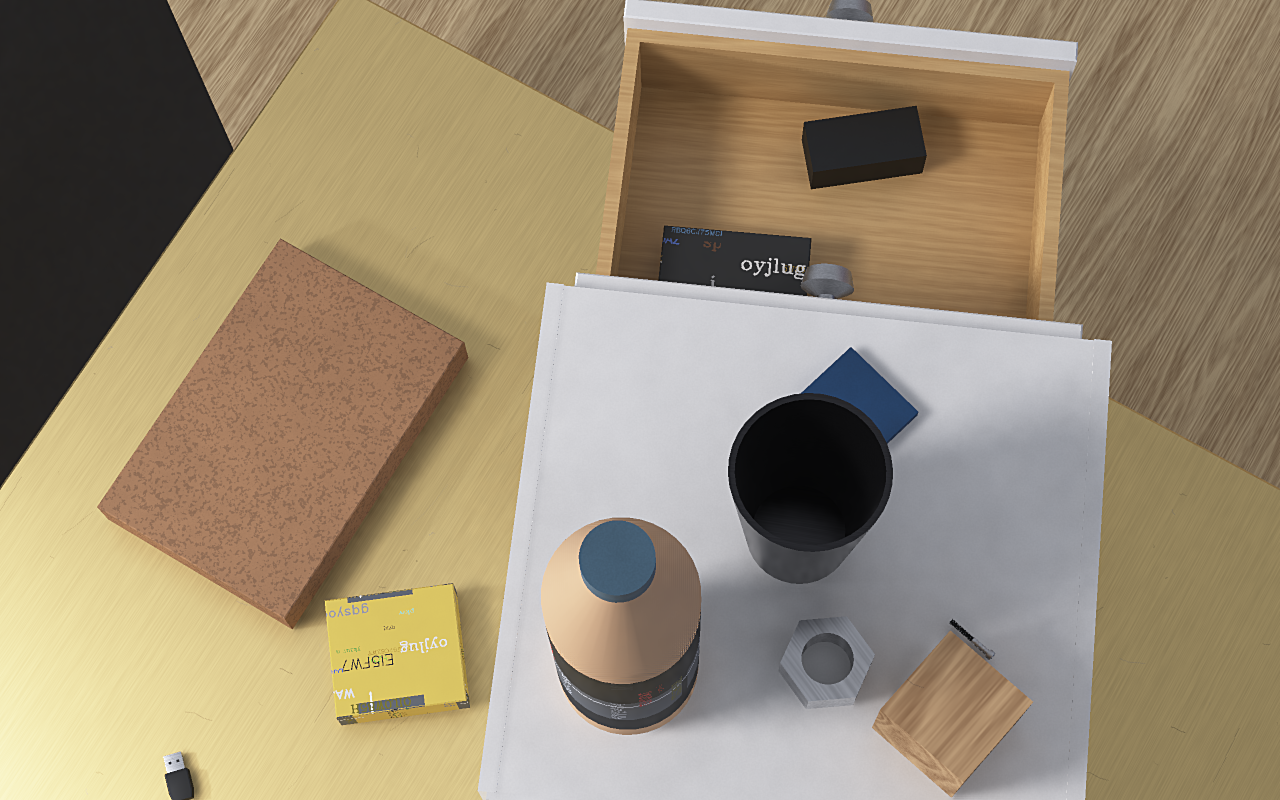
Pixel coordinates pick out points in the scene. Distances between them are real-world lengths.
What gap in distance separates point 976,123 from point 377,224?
1.567 feet

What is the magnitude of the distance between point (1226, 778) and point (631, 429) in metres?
0.596

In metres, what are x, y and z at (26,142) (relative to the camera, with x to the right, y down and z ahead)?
(-0.499, -0.209, 1.914)

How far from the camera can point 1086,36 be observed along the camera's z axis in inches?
107.34

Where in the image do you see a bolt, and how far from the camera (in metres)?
[973, 640], 1.115 metres

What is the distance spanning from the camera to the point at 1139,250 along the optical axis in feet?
8.679

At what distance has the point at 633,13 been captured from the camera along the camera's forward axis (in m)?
1.330

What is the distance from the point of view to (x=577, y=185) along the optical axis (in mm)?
1674

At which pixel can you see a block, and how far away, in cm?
(951,713), 105.9 cm

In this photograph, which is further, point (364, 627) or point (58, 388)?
point (58, 388)

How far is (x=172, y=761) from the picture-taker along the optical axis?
154.7cm

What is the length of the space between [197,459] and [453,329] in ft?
0.654

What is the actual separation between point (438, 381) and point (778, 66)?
1.224 ft

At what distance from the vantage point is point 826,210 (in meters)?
1.371

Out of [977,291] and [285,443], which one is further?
[285,443]

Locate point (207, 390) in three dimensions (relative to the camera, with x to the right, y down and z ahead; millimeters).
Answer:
(-293, -6, 1595)

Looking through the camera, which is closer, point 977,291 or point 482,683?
point 977,291

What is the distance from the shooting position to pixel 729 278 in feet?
4.357

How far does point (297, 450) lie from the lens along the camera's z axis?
5.188 feet
